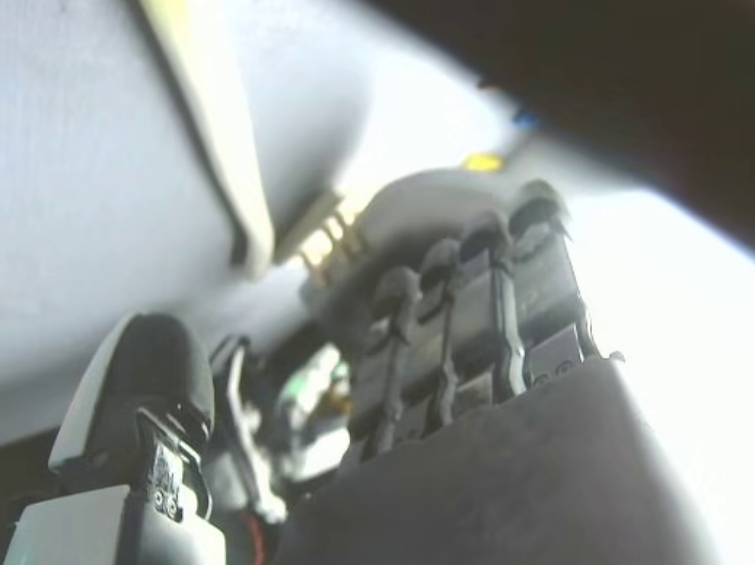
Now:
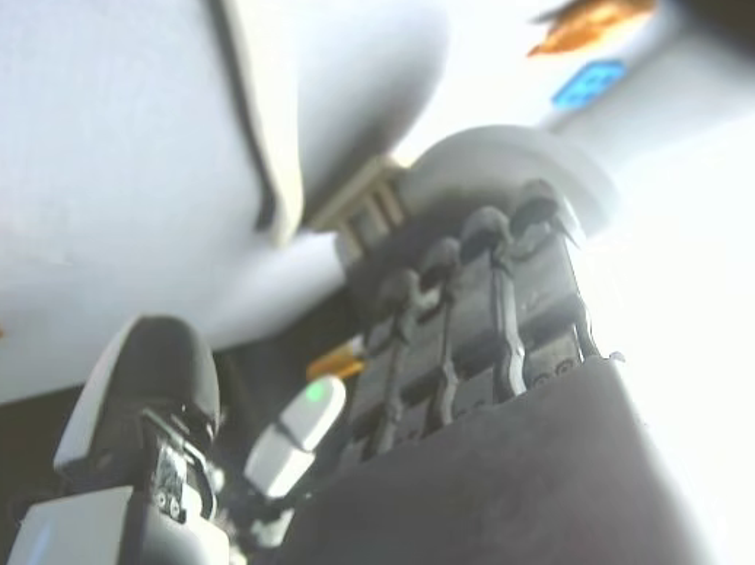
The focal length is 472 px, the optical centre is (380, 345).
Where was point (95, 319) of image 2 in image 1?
[75, 362]
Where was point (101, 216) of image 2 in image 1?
[70, 265]
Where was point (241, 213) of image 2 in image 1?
[213, 249]
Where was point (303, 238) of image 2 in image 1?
[274, 270]
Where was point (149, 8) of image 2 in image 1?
[98, 72]
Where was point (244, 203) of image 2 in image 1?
[215, 240]
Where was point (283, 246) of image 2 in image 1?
[258, 278]
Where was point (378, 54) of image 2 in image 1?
[332, 94]
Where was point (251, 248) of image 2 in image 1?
[227, 281]
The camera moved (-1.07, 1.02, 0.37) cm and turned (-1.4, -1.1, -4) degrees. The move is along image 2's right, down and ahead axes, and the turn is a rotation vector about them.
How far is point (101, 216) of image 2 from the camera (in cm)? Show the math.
Match in image 1: (70, 265)
Lens distortion: small
With the camera's turn undone = (70, 265) rotated by (1.4, 1.1, 4) degrees = (88, 233)
Parallax in y = 233 - 216 = 17 px
Pixels from centre = 233 - 345 = -112 px
Depth = (focal length · move down - pixels from centre · move ahead) / parallax = (472 · 1.02 - (-112) · 0.37) / 17 = (481.44 - (-41.44)) / 17 = 522.88 / 17 = 30.8 cm
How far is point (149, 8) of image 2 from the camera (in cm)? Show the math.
Match in image 1: (98, 72)
Lens distortion: small
With the camera's turn undone = (98, 72) rotated by (1.4, 1.1, 4) degrees = (126, 41)
Parallax in y = 41 - 8 = 33 px
Pixels from centre = 41 - 345 = -304 px
Depth = (focal length · move down - pixels from centre · move ahead) / parallax = (472 · 1.02 - (-304) · 0.37) / 33 = (481.44 - (-112.48)) / 33 = 593.92 / 33 = 18.0 cm
